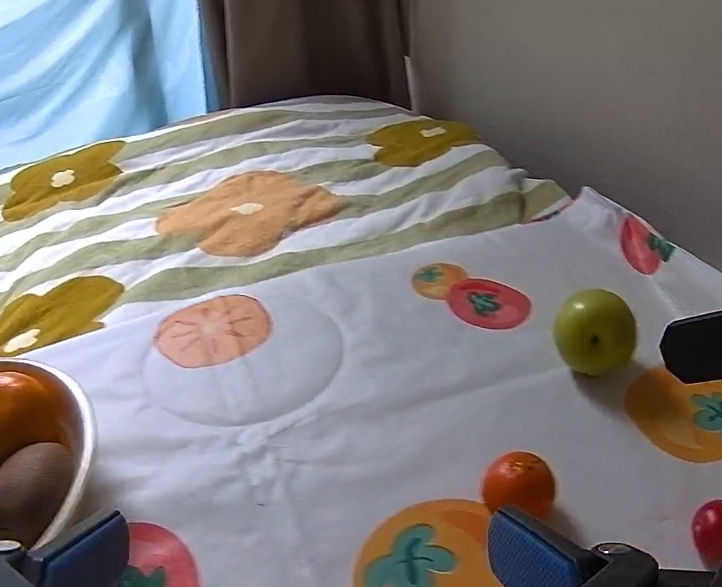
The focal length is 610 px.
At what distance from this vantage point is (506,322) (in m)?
0.414

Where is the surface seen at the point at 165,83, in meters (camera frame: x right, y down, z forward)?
(-0.521, -0.592, 1.558)

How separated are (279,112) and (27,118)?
0.708 metres

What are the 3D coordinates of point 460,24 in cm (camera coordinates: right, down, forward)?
(23.8, -63.0, 131.7)

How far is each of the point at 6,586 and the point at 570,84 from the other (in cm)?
119.1

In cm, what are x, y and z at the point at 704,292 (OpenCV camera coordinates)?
(24.4, -0.8, 38.7)

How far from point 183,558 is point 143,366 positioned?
15.8 cm

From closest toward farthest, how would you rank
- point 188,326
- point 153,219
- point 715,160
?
point 188,326 → point 715,160 → point 153,219

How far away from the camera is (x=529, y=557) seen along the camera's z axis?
4.43 inches

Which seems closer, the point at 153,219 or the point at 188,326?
the point at 188,326

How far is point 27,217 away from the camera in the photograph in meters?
1.032

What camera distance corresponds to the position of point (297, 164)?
110.1 centimetres

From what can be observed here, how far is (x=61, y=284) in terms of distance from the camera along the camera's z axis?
810 mm

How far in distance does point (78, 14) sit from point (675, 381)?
1.569 metres

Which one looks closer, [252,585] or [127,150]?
[252,585]

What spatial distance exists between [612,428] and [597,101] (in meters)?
0.873

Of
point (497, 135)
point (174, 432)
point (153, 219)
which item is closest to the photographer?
point (174, 432)

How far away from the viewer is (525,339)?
399mm

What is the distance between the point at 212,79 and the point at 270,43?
0.612 ft

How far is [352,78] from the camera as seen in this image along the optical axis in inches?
63.08

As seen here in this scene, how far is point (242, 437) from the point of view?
0.332m

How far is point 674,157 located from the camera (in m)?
0.905
